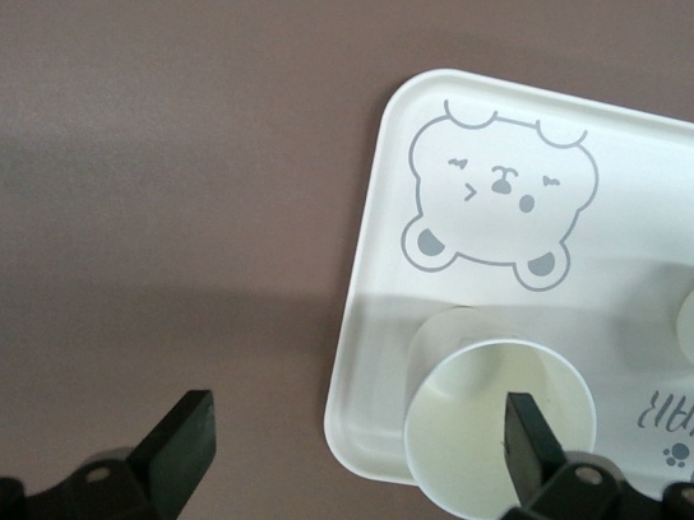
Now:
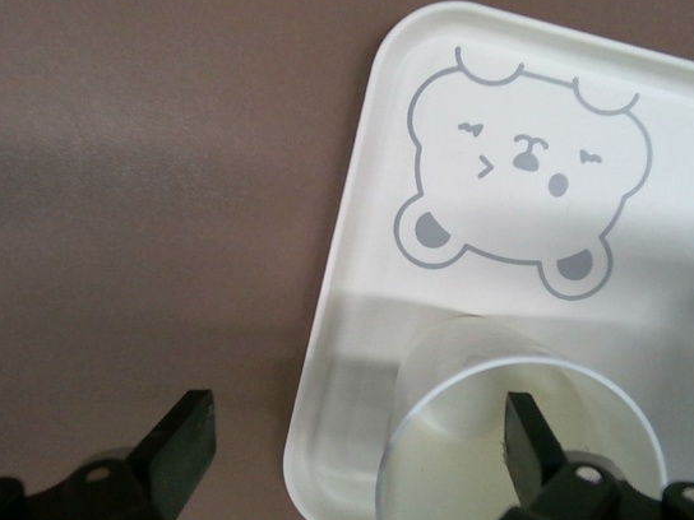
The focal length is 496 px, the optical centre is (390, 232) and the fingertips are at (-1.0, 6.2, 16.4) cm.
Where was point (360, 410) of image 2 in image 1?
[381, 381]
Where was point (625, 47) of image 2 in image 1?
[574, 99]
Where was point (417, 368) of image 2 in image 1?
[424, 351]
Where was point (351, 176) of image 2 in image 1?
[368, 205]
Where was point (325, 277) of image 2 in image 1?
[351, 282]
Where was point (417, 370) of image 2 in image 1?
[424, 352]
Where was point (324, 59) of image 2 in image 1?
[342, 113]
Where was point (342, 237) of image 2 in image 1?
[363, 252]
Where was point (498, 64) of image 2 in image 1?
[477, 112]
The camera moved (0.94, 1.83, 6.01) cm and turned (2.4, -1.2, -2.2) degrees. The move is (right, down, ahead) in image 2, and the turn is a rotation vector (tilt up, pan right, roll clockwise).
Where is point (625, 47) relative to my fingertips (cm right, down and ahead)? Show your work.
Same point in image 1: (574, 99)
Lens distortion: small
Without the rotation = (574, 99) rotated by (-2.4, 1.2, 2.2) degrees = (589, 127)
Disparity in y = 127 - 47 = 80 px
Pixels from centre = 127 - 232 = -105 px
Depth = (focal length × move down - pixels from centre × move ahead) / disparity = (496 × 1.83 - (-105) × 6.01) / 80 = (907.68 - (-631.05)) / 80 = 1538.73 / 80 = 19.2 cm
Right of the camera = (x - centre x) × depth / focal length = (625 - 390) × 19.2 / 496 = 9.1 cm
Down from the camera = (y - centre y) × depth / focal length = (47 - 232) × 19.2 / 496 = -7.2 cm
Offset = (right, down, depth) - fingertips = (9.1, -7.2, 19.2) - (-1.0, 6.2, 16.4) = (10.1, -13.4, 2.8) cm
Between the fingers? no
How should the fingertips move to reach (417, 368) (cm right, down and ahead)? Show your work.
Same point in image 1: (424, 351)
Lens distortion: small
Without the rotation = (424, 351) rotated by (-2.4, 1.2, 2.2) degrees = (430, 375)
Disparity in x = 430 - 417 = 13 px
Pixels from centre = 430 - 390 = 40 px
Depth = (focal length × move right - pixels from centre × move ahead) / disparity = (496 × 0.94 - 40 × 6.01) / 13 = (466.24 - 240.4) / 13 = 225.84 / 13 = 17.4 cm
Right of the camera = (x - centre x) × depth / focal length = (417 - 390) × 17.4 / 496 = 0.9 cm
Down from the camera = (y - centre y) × depth / focal length = (368 - 232) × 17.4 / 496 = 4.8 cm
Offset = (right, down, depth) - fingertips = (0.9, 4.8, 17.4) - (-1.0, 6.2, 16.4) = (1.9, -1.4, 1.0) cm
Between the fingers? maybe
